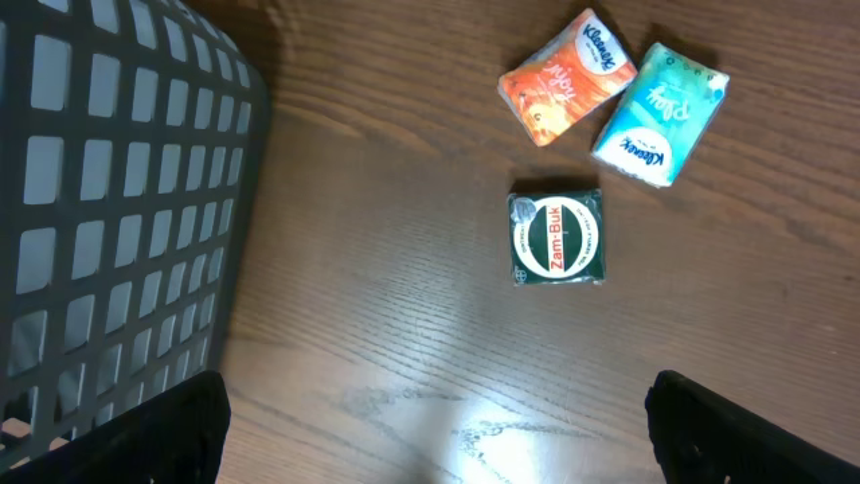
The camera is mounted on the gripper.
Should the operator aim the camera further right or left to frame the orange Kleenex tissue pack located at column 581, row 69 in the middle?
right

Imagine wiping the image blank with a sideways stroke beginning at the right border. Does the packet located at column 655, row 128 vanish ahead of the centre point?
yes

